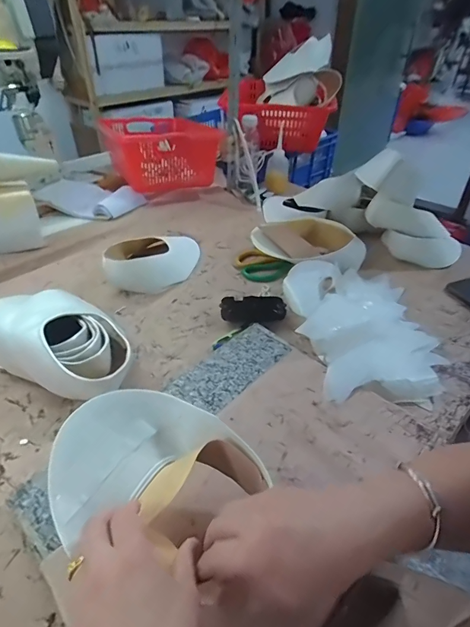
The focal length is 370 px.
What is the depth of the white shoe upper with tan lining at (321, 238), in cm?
75.6
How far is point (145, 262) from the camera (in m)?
0.72
